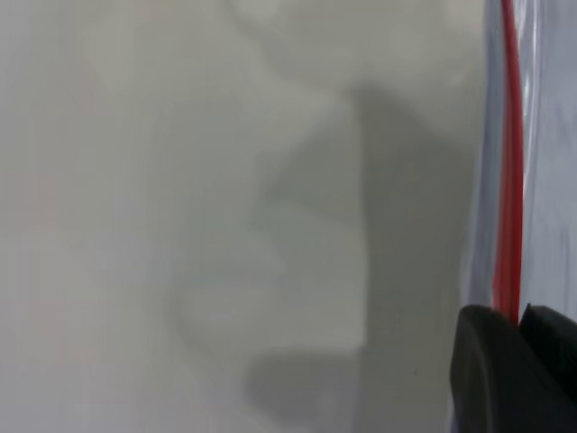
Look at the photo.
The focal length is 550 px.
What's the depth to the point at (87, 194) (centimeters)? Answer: Close to 32.8 cm.
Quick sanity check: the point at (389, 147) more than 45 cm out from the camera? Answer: Nope.
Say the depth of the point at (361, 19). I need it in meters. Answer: The camera is 0.350 m from the point at (361, 19).
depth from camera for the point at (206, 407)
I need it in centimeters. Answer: Approximately 28.7 cm.
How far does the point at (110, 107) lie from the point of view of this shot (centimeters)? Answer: The camera is 34.6 cm from the point at (110, 107).
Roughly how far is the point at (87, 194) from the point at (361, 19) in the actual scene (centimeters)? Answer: Around 19.9 cm.
